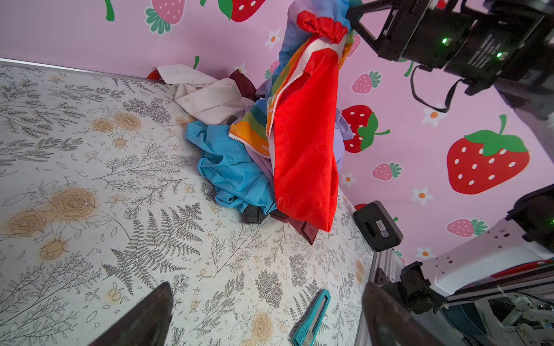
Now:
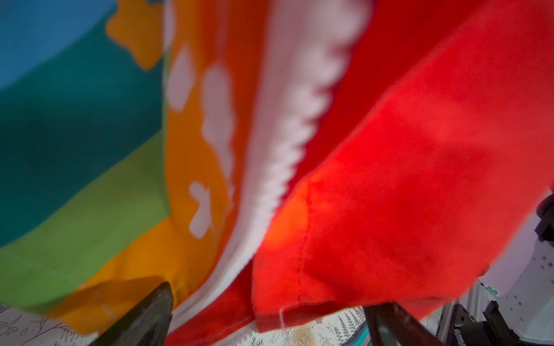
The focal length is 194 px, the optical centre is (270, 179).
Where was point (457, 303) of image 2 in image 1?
[378, 267]
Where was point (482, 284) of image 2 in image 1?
[394, 248]
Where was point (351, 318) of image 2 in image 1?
[304, 297]
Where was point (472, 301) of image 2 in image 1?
[387, 264]
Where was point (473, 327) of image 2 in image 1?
[390, 286]
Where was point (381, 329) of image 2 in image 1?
on the gripper
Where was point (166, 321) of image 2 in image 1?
on the gripper
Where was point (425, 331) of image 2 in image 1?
on the gripper
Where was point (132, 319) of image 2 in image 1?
on the gripper
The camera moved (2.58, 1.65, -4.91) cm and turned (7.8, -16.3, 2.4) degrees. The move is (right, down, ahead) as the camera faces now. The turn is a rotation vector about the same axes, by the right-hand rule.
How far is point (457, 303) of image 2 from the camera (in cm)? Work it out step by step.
In image 1: (378, 267)
Lens distortion: small, but non-square pixels can throw off triangulation
Estimated depth ≈ 49.7 cm
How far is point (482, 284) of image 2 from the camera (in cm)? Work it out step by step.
In image 1: (394, 248)
Lens distortion: small, but non-square pixels can throw off triangulation
Estimated depth ≈ 60.2 cm
